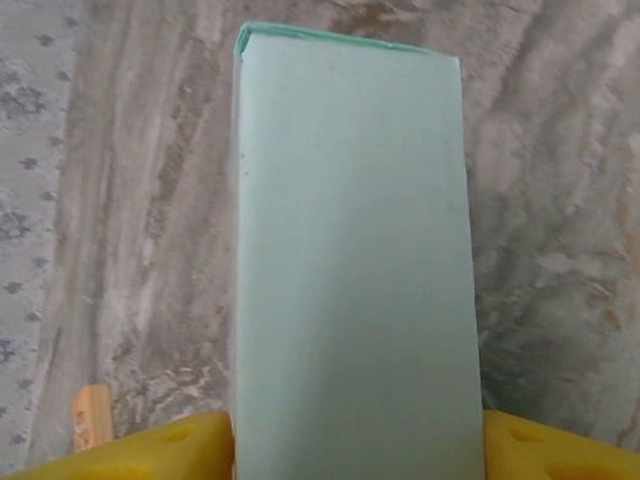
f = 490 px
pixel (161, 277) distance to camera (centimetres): 29
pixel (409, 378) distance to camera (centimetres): 8
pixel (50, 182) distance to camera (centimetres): 47
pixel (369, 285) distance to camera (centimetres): 8
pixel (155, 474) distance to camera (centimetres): 7
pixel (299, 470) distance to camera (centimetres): 7
